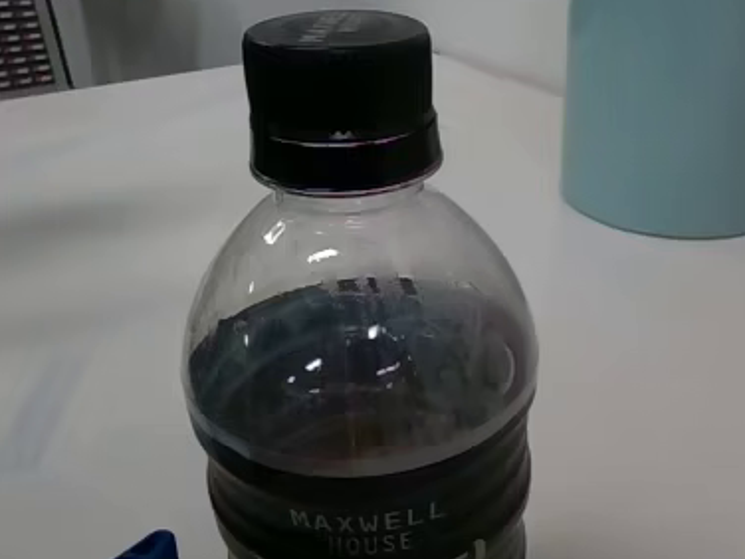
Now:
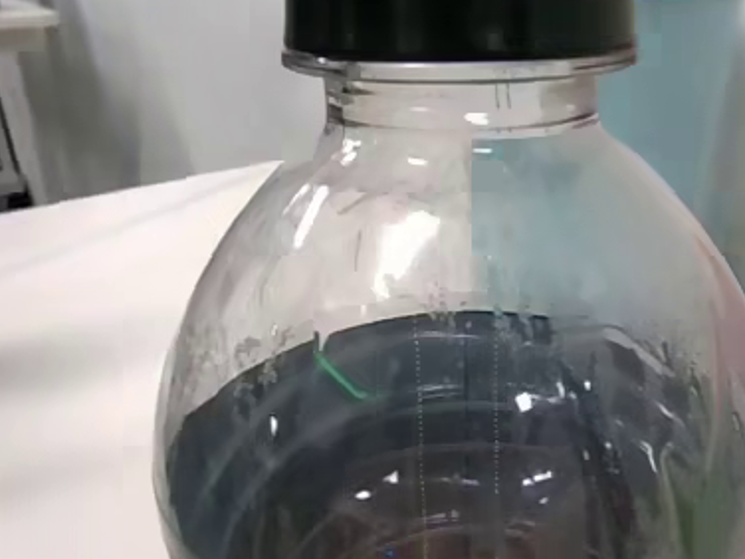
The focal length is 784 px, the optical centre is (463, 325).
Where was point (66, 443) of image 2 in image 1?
[167, 276]
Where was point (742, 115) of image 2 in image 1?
out of view
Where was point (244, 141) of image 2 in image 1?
hidden
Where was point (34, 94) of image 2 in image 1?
out of view
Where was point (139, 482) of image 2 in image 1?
hidden
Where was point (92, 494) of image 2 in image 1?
hidden
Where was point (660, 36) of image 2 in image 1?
out of view
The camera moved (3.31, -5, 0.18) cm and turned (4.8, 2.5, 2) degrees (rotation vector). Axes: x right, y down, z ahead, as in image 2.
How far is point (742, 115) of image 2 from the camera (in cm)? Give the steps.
In image 1: out of view, so can't triangulate
Depth by eye ~ 51.0 cm
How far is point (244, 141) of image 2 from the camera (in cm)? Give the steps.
In image 1: hidden, so can't triangulate
Depth by eye ~ 115.3 cm
